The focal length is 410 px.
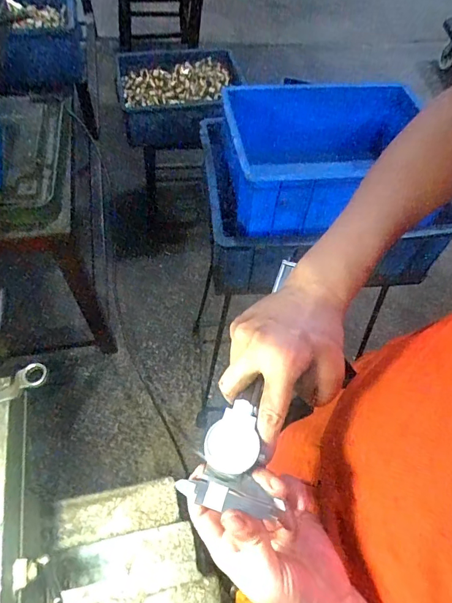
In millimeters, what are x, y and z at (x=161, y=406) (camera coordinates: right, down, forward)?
(-204, 334, 1310)

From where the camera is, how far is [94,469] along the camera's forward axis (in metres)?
1.22

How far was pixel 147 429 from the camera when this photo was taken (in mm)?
1284

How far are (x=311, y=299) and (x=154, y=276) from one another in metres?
1.27

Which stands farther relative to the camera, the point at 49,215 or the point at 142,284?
the point at 142,284

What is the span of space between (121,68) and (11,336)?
907 mm

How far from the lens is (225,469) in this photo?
27.9 centimetres

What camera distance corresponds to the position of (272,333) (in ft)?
0.97

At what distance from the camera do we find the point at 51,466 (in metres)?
1.19

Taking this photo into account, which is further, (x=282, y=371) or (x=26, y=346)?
(x=26, y=346)

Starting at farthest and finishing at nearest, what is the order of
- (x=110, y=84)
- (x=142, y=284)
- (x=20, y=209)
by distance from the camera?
(x=142, y=284)
(x=110, y=84)
(x=20, y=209)

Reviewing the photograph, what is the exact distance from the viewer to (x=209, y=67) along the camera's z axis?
137.6 centimetres

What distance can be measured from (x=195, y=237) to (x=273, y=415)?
135.8 centimetres

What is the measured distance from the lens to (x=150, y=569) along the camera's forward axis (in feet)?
1.76

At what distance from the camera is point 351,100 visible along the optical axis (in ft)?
2.43

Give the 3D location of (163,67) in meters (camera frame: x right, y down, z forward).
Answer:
(-0.206, -0.777, 1.386)

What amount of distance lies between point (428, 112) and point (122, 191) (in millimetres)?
1246

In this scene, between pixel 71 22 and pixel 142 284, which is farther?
pixel 142 284

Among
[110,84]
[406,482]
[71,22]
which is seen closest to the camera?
[406,482]

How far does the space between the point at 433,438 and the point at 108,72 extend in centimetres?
139.4

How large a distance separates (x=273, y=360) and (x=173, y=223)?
133.1 centimetres

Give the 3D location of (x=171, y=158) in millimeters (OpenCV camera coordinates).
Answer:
(-190, -499, 1458)

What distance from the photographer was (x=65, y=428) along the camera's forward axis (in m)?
1.26
